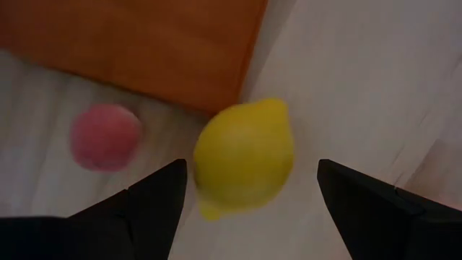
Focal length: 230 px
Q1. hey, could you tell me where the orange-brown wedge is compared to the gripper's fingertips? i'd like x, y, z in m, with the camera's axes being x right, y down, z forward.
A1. -0.050, -0.059, -0.005

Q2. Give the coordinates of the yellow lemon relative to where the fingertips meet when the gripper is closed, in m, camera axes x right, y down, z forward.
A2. -0.006, -0.010, -0.025

